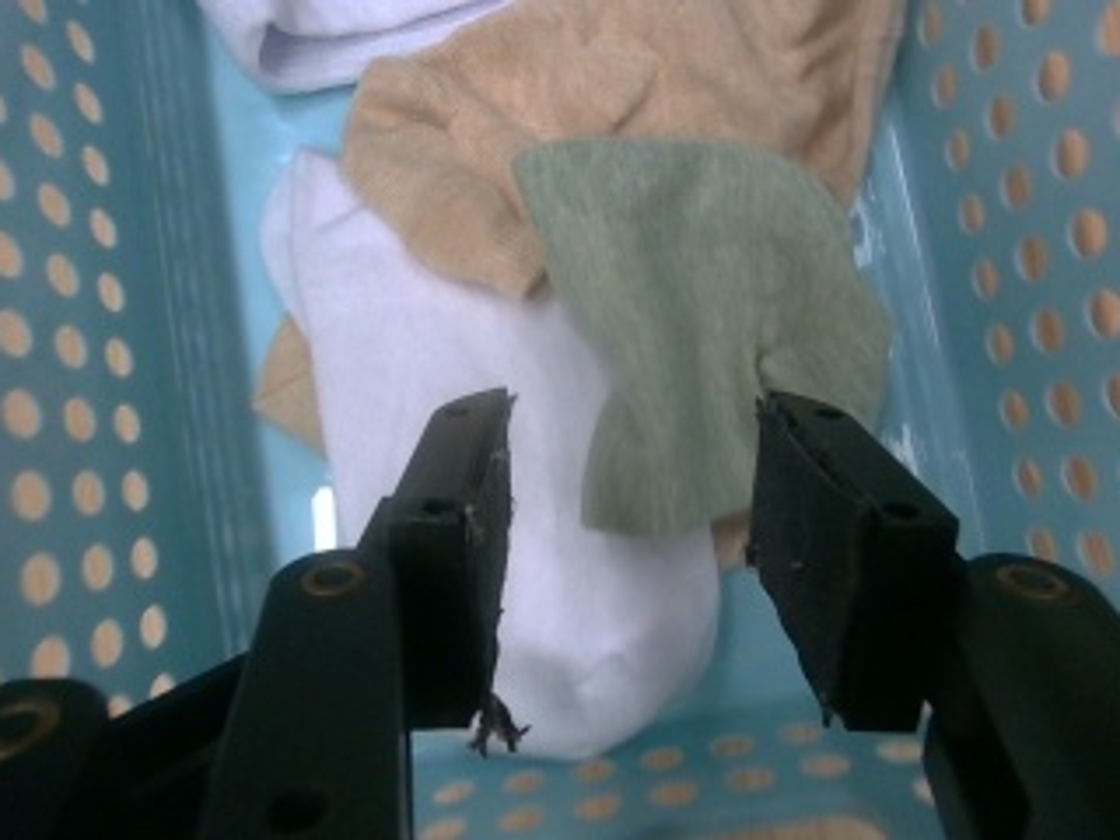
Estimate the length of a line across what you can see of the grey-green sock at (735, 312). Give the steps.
Real size ≈ 5.6 cm
Edges: (592, 341), (867, 286)
Apparent size = √((867 − 592)² + (341 − 286)²) = 280 px
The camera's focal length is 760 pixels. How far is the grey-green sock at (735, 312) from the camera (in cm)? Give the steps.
Depth = focal length × real size / apparent size = 760 × 5.6 / 280 = 15.2 cm
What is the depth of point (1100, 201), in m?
0.132
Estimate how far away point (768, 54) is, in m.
0.179
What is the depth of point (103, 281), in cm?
16.6
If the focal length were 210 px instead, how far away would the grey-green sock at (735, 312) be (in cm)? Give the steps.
Depth = focal length × real size / apparent size = 210 × 5.6 / 280 = 4.2 cm
